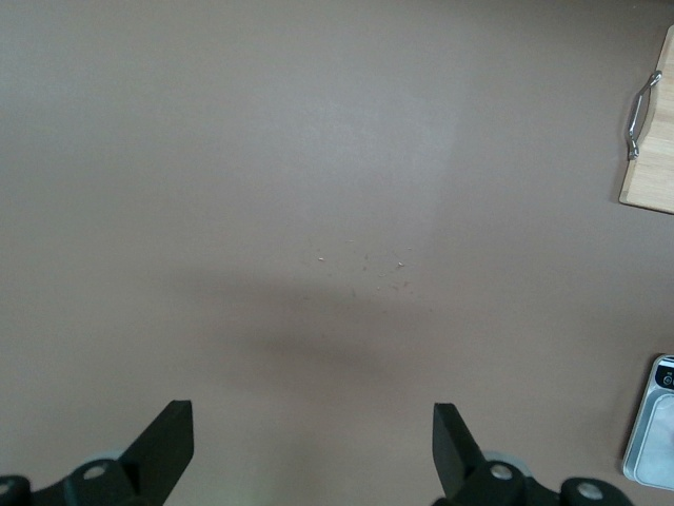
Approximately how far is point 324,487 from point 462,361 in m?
0.29

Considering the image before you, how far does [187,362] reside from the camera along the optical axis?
1.996ft

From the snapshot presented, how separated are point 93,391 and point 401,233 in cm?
52.3

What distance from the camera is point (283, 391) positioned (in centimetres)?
61.5

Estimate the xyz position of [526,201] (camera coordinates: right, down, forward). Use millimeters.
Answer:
(264, -79, 577)

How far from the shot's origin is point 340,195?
57.4 centimetres

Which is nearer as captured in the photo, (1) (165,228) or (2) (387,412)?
(1) (165,228)

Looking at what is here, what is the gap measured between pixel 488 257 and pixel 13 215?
2.239 feet

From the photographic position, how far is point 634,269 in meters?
0.59

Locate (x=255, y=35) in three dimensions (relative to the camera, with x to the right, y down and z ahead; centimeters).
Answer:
(-11.4, -29.7, 54.3)

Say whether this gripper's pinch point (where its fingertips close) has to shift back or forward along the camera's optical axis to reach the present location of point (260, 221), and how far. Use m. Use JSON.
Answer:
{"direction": "forward", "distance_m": 0.415}

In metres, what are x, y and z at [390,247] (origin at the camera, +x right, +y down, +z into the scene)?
(0.071, -0.015, 0.585)

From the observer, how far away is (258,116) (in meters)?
0.56

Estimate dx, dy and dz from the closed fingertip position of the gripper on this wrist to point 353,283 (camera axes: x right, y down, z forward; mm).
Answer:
(29, -26, 428)

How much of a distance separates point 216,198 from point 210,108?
12.3cm

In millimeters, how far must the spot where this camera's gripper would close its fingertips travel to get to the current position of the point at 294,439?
514

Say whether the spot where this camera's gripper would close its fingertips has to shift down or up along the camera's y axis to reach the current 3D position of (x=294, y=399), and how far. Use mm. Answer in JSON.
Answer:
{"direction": "down", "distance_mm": 152}

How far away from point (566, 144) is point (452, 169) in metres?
0.16

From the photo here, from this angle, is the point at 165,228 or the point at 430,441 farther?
the point at 430,441

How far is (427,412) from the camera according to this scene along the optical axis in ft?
2.04

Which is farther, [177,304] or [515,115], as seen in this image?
[177,304]

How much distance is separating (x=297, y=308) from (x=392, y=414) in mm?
219

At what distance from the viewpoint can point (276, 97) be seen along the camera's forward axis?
0.55 m

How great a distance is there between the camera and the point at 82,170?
0.57m

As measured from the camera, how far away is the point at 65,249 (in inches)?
22.99
